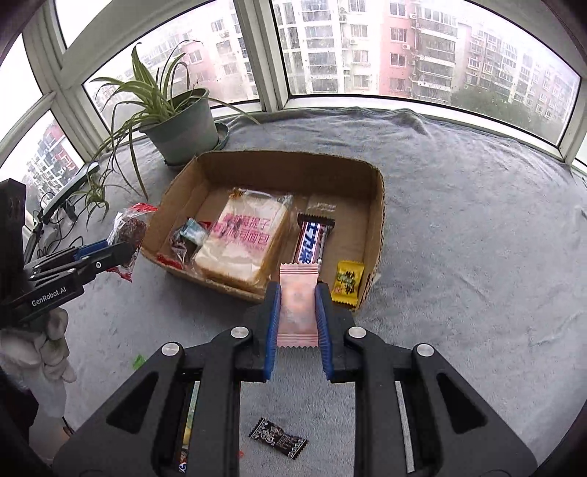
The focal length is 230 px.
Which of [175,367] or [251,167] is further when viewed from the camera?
[251,167]

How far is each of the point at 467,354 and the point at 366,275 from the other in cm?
15.2

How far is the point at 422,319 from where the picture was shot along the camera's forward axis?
192 millimetres

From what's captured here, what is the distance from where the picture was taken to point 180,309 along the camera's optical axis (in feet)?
0.785

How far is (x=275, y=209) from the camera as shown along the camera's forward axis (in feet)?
0.777

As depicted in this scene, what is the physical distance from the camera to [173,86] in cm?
44.5

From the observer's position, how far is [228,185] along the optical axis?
13.11 inches

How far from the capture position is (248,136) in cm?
42.1

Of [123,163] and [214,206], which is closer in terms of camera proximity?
[214,206]

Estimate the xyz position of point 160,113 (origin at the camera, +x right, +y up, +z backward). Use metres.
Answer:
(-0.243, 0.214, -0.316)

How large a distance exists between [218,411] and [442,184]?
36.1 cm

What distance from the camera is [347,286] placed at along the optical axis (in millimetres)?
212

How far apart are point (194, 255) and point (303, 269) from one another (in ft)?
0.519

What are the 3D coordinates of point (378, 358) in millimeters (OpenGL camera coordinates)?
(27, -41, -62)

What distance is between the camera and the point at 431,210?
261 mm

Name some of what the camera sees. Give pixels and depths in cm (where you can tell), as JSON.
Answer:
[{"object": "bread pack", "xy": [243, 241], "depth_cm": 23.0}, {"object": "grey blanket", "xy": [477, 239], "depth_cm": 22.5}, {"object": "black wrapper", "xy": [277, 438]}, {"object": "yellow candy", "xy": [347, 280], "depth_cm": 21.6}, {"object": "pink candy packet", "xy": [298, 293], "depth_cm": 12.0}, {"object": "small clear bag", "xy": [185, 239]}]

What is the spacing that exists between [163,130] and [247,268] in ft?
0.950

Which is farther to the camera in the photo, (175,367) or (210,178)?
(210,178)
